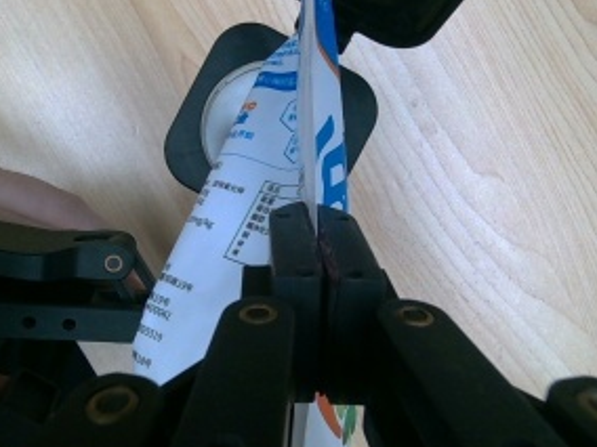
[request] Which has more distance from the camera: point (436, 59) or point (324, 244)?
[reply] point (436, 59)
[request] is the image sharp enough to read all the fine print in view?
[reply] No, the image is soft and low-res, so much of the fine print is hard to read.
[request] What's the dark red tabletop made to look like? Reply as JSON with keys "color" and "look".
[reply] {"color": "light beige, not dark red", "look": "wood grain"}
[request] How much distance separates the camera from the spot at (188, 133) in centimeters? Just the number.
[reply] 18.1
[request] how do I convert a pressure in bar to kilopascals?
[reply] Multiply the value in bar by 100 to get kilopascals.
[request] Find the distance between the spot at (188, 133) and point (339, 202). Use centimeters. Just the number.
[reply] 8.4
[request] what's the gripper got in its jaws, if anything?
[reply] a white and blue printed packet
